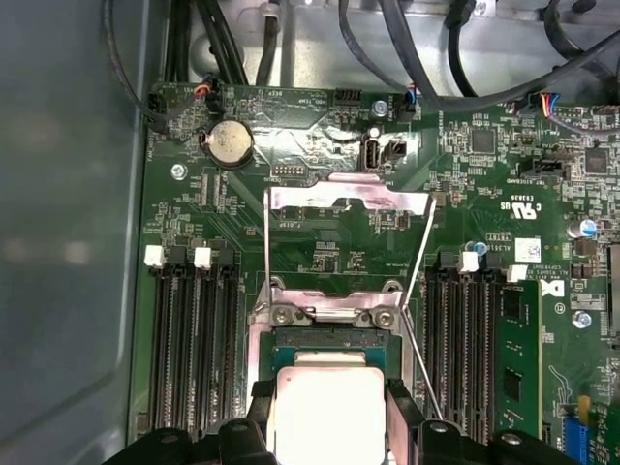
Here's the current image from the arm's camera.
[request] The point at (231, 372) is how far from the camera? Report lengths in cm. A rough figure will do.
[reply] Maybe 17 cm.
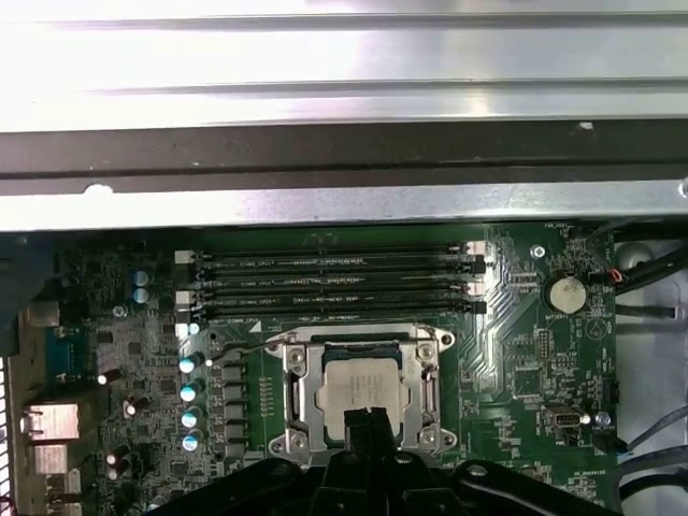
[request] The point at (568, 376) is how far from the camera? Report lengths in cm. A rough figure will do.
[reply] Maybe 24 cm.
